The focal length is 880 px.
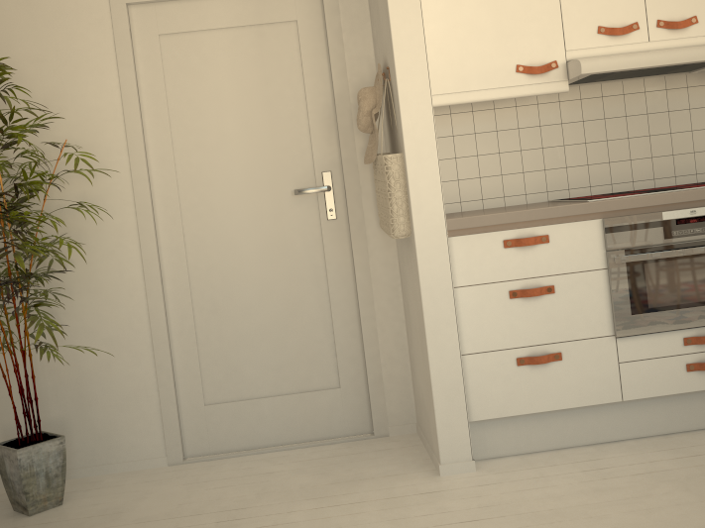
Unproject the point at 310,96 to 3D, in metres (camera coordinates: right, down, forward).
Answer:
(-0.18, -0.72, 3.76)

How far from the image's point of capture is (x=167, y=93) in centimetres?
372

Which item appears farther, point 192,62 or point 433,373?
point 192,62

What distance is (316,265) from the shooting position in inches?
150

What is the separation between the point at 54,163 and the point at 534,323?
207 centimetres

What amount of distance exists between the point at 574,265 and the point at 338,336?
109 centimetres

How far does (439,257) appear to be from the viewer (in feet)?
10.5

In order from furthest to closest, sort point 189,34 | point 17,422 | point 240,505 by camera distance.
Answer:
point 189,34 > point 17,422 > point 240,505

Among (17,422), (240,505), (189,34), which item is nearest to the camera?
(240,505)

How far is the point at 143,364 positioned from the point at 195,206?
0.71m

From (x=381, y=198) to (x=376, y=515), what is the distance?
3.97ft

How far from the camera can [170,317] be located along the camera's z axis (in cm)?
379

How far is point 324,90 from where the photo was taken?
376cm

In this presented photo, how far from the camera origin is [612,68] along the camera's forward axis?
10.9 ft

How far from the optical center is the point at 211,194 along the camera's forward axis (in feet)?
12.4

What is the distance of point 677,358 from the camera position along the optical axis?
131 inches

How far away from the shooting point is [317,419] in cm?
386

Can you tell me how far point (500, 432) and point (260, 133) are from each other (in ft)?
5.20

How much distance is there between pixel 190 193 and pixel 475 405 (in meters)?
1.49

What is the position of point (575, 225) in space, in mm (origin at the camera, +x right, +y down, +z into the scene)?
(832, -145, 3278)

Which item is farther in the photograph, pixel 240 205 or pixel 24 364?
pixel 240 205

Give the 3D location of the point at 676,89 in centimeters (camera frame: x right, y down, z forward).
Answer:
(142, -77, 383)

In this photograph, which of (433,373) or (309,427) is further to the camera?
(309,427)
